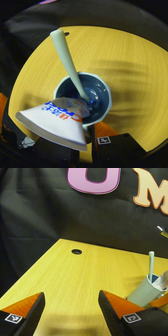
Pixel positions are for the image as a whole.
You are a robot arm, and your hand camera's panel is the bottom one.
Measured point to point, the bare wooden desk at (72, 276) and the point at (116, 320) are 28.5 cm apart.
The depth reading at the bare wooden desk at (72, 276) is 35.0 cm.
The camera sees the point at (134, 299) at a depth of 23.8 cm.
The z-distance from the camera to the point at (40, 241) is 60.7 cm.
